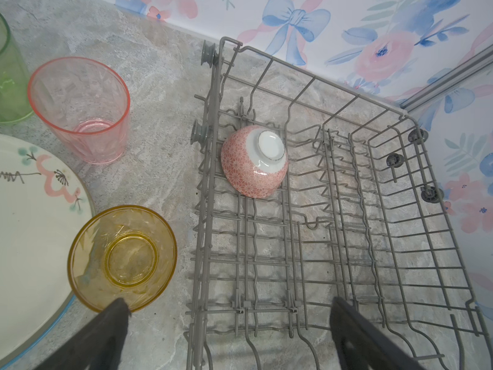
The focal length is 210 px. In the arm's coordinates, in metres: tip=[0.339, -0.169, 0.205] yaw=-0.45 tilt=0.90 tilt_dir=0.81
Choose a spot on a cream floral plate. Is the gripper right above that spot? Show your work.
Cream floral plate: pixel (2, 224)
Spot straight below the gripper: (171, 289)
Offset right in the image: about -0.167 m
Offset up in the image: about 0.058 m
Image right, in the arm's axes = (cos(yaw), sin(yaw)) = (cos(-0.45), sin(-0.45)) = (0.900, -0.435)
Image up, in the arm's axes = (-sin(yaw), cos(yaw)) = (0.435, 0.900)
Move = offset right * image right + offset up * image up = -0.167 * (0.900, -0.435) + 0.058 * (0.435, 0.900) = (-0.125, 0.125) m
New position = tip + move = (0.339, -0.169) + (-0.125, 0.125) = (0.214, -0.044) m
Length of the move = sqrt((-0.125)^2 + 0.125^2) = 0.177 m
Lined up (within 0.02 m)? 0.177 >= 0.02, so no
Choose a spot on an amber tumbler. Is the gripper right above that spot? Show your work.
Amber tumbler: pixel (121, 258)
Spot straight below the gripper: (171, 289)
Offset right in the image: about -0.062 m
Offset up in the image: about 0.033 m
Image right, in the arm's axes = (cos(yaw), sin(yaw)) = (cos(-0.45), sin(-0.45)) = (0.900, -0.435)
Image up, in the arm's axes = (-sin(yaw), cos(yaw)) = (0.435, 0.900)
Move = offset right * image right + offset up * image up = -0.062 * (0.900, -0.435) + 0.033 * (0.435, 0.900) = (-0.041, 0.057) m
New position = tip + move = (0.339, -0.169) + (-0.041, 0.057) = (0.298, -0.112) m
Length of the move = sqrt((-0.041)^2 + 0.057^2) = 0.070 m
Lined up (within 0.02 m)? 0.070 >= 0.02, so no
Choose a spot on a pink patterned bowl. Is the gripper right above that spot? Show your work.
Pink patterned bowl: pixel (255, 161)
Spot straight below the gripper: (171, 289)
Offset right in the image: about 0.095 m
Offset up in the image: about 0.156 m
Image right, in the arm's axes = (cos(yaw), sin(yaw)) = (cos(-0.45), sin(-0.45)) = (0.900, -0.435)
Image up, in the arm's axes = (-sin(yaw), cos(yaw)) = (0.435, 0.900)
Move = offset right * image right + offset up * image up = 0.095 * (0.900, -0.435) + 0.156 * (0.435, 0.900) = (0.153, 0.099) m
New position = tip + move = (0.339, -0.169) + (0.153, 0.099) = (0.492, -0.070) m
Length of the move = sqrt(0.153^2 + 0.099^2) = 0.182 m
Lined up (within 0.02 m)? 0.182 >= 0.02, so no
